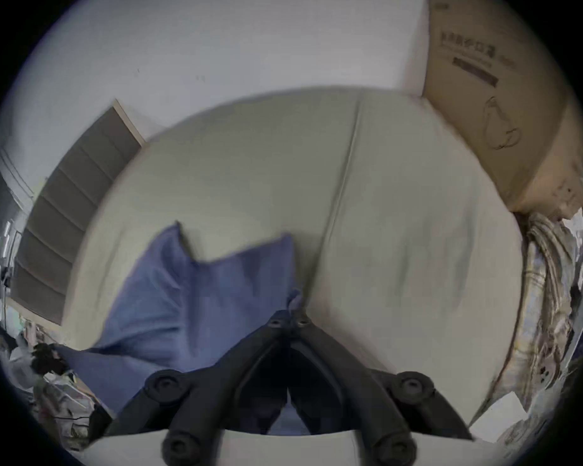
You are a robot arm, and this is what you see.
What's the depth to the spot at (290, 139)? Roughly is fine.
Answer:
Looks like 35 cm.
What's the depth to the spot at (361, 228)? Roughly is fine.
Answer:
Looks like 22 cm.
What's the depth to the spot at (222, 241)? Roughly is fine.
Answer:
Looks like 25 cm.
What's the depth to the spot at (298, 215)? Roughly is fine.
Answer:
Looks like 25 cm.
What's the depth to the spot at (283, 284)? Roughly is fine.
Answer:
Looks like 18 cm.
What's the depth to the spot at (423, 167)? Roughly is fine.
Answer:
Looks like 25 cm.
